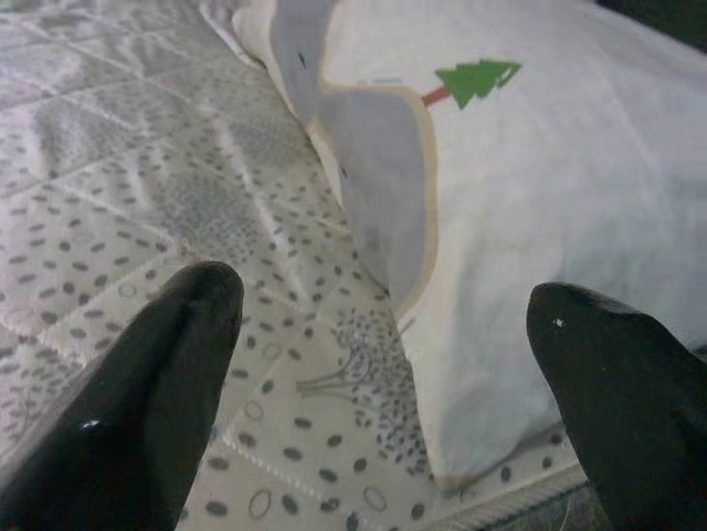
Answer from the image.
Q: Give me the depth of the surface at column 223, row 447. Use inches. Tell me briefly.
A: About 7.9 inches.
Q: Give me the depth of the surface at column 326, row 240. Use inches. Tell me briefly.
A: About 13.4 inches.
Q: Give me the depth of the surface at column 625, row 246. Use inches. Tell me briefly.
A: About 8.6 inches.
Q: Give me the depth of the surface at column 98, row 129. Use inches. Tell me briefly.
A: About 14.6 inches.
Q: Give me the depth of the surface at column 235, row 137. Use inches. Tell me briefly.
A: About 16.6 inches.
